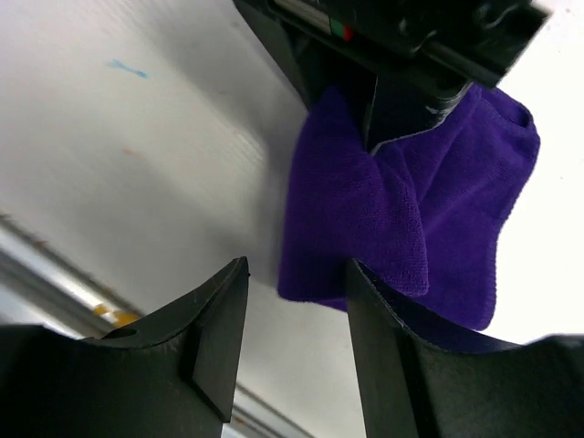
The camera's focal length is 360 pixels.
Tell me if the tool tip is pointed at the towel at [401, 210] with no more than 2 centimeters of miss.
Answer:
no
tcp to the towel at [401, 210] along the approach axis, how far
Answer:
2.8 centimeters more.
